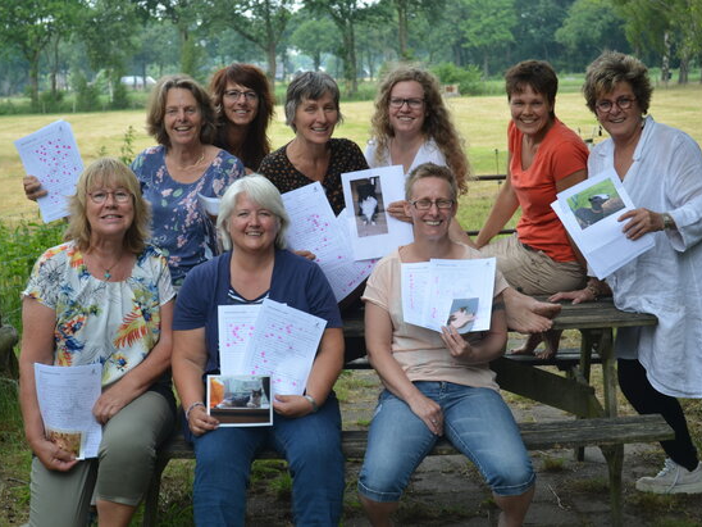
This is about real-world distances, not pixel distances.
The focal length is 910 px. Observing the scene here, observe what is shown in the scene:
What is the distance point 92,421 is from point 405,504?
1.72 m

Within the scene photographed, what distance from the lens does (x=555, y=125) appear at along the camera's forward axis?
4333 millimetres

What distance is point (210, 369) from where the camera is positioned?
3.63 meters

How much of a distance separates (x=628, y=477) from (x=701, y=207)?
1634 millimetres

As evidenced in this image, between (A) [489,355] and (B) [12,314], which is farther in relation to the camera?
(B) [12,314]

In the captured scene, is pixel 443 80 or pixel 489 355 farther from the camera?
pixel 443 80

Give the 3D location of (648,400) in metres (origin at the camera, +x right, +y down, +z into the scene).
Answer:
(1.42, 0.65, 4.30)

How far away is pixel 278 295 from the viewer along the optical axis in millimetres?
3618

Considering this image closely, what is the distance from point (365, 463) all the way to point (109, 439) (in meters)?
0.97

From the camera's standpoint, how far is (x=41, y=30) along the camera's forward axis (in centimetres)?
6523

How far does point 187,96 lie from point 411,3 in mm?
57863

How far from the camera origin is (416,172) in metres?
3.75

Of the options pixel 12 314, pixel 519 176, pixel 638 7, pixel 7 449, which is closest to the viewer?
pixel 519 176

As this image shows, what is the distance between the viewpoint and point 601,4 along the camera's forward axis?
68.2 metres

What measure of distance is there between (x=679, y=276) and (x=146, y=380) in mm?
2342

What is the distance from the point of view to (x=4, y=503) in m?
4.67

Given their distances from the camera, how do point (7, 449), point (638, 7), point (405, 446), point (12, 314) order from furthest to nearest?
point (638, 7) > point (12, 314) > point (7, 449) > point (405, 446)

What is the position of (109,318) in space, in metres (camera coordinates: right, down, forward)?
(-0.97, 0.22, 3.65)

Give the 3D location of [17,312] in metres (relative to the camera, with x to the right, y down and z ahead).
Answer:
(-2.42, 0.35, 6.60)

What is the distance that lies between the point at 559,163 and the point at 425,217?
0.91m

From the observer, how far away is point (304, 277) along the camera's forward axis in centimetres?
365

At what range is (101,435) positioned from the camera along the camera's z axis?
11.6 feet
